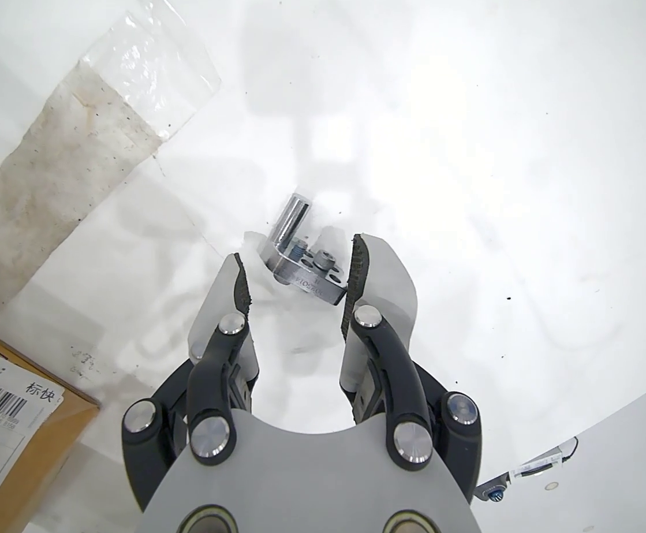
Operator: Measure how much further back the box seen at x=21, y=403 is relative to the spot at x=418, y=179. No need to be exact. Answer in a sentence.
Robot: Seen from the camera, the box seen at x=21, y=403 lies further off than the spot at x=418, y=179 by about 0.02 metres.
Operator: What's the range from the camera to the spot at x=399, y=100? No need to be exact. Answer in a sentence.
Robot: The spot at x=399, y=100 has a depth from the camera of 0.11 metres.
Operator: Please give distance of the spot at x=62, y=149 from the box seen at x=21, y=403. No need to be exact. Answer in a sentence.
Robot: Between the spot at x=62, y=149 and the box seen at x=21, y=403, the distance is 0.15 metres.
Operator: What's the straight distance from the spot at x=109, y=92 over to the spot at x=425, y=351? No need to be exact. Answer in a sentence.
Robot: The segment joining the spot at x=109, y=92 and the spot at x=425, y=351 has a length of 0.21 metres.
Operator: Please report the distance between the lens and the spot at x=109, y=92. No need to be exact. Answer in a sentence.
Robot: In this image, the depth of the spot at x=109, y=92 is roughly 0.11 metres.
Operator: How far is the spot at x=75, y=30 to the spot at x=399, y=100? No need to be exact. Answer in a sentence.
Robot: The distance separating the spot at x=75, y=30 and the spot at x=399, y=100 is roughly 0.14 metres.
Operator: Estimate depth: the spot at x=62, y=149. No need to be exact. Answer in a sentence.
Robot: The spot at x=62, y=149 lies at roughly 0.12 metres from the camera.
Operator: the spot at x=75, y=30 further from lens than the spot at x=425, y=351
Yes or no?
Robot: No.
